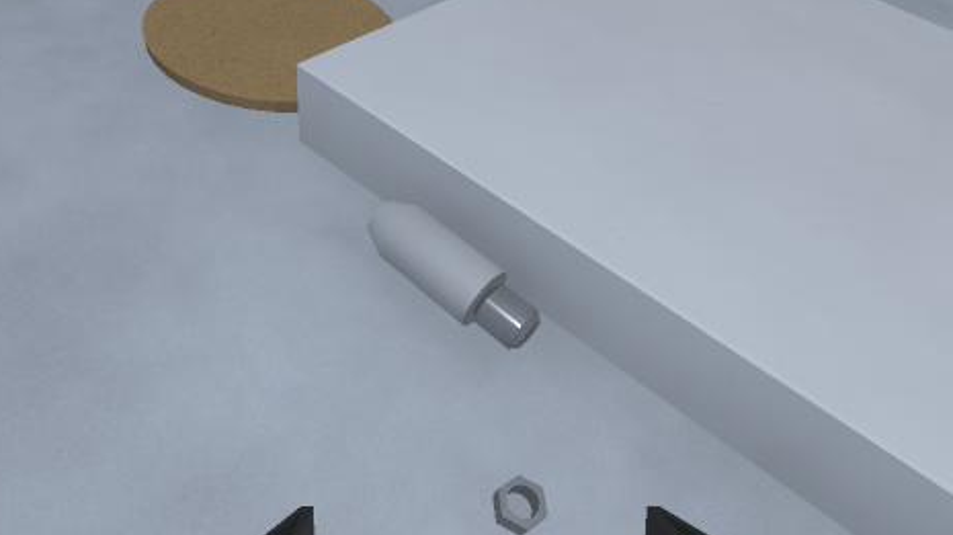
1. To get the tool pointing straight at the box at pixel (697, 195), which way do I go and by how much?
right by 6.1 cm, up by 6.3 cm
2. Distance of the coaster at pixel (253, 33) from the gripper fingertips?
around 18.5 cm
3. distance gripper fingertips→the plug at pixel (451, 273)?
around 5.6 cm
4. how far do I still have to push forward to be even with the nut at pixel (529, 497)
around 1.1 cm
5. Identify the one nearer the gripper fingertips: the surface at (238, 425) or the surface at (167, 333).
the surface at (238, 425)
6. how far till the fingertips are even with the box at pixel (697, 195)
around 5.1 cm
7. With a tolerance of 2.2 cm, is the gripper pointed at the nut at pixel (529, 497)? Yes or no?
yes
